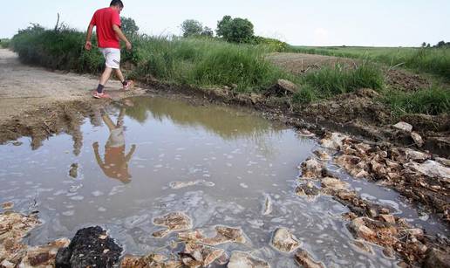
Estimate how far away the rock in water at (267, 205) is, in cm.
230.2
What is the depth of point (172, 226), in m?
2.053
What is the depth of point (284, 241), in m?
1.892
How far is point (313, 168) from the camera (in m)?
2.891
